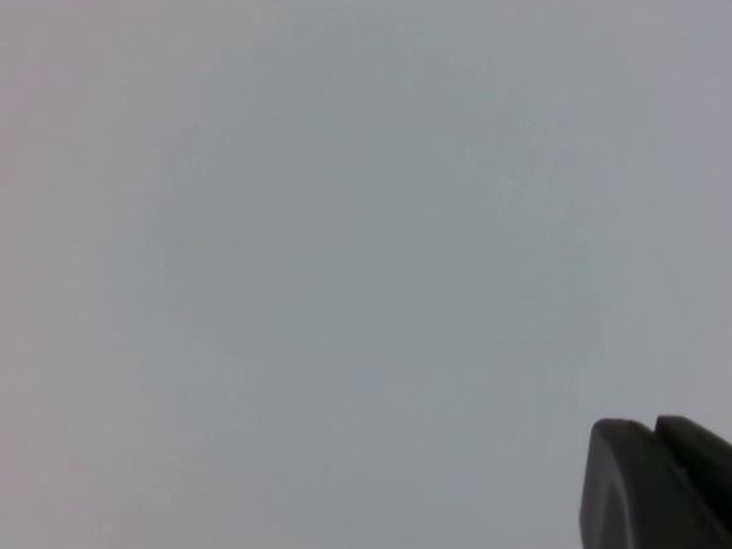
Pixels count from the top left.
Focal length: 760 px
Prompt: At what distance from the camera does the point at 336,76 appear (centimetres)? Return JSON.
Response: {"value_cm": 46.3}

Prompt: Depth to the point at 36,337, please. I need it in centimetres. Return JSON.
Response: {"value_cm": 48.8}

Prompt: Where along the depth axis is the point at 637,528, counting from the camera (centimetres)? Return JSON.
Response: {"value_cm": 8.2}

